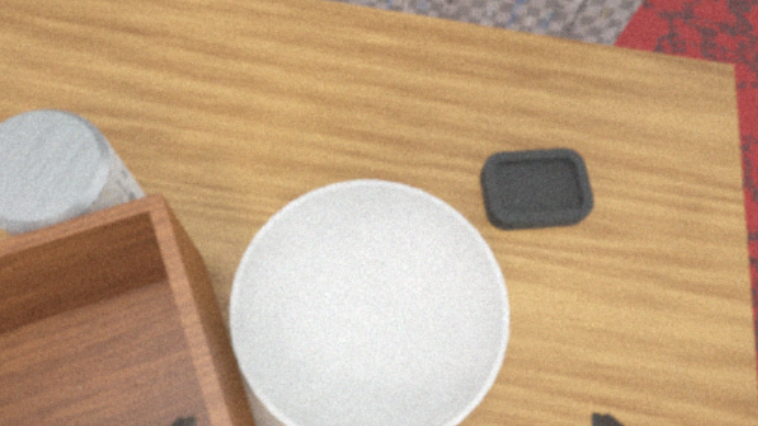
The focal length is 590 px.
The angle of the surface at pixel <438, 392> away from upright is 35°.
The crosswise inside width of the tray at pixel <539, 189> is 4 centimetres.
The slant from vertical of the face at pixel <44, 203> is 90°.
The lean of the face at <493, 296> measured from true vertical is 11°.
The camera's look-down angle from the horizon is 66°.
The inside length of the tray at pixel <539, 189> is 6 centimetres.
